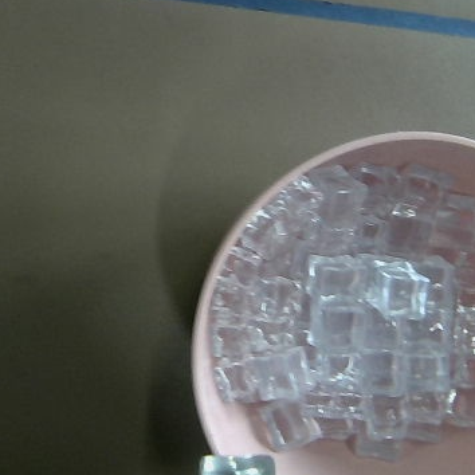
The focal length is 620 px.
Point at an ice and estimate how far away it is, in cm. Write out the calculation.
Position in the image: (290, 430)
Edges: (266, 431), (307, 417)
Size in the image = √((307 − 266)² + (431 − 417)²) = 43 px
True size ≈ 2.3 cm
Depth = focal length × true size ÷ size in the image = 620 × 2.3 ÷ 43 = 33.2 cm
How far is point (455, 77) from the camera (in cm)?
37.9
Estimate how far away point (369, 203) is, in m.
0.33
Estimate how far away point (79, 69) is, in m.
0.35
